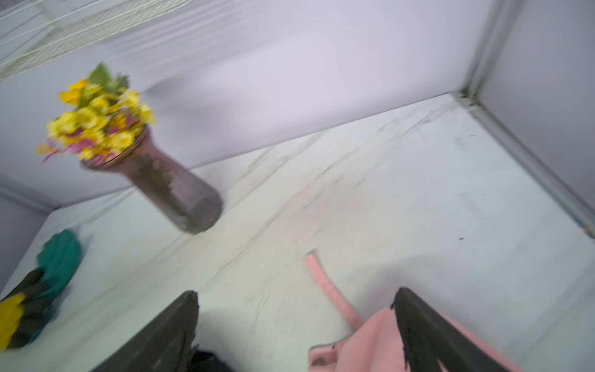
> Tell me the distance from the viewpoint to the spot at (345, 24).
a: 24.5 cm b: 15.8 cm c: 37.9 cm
c
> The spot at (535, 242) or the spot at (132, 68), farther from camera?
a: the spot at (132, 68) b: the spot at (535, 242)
a
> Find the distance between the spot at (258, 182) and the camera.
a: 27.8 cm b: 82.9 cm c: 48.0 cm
c
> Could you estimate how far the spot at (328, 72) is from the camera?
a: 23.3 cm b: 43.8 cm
b
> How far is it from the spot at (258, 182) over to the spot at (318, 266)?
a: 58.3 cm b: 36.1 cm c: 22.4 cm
c
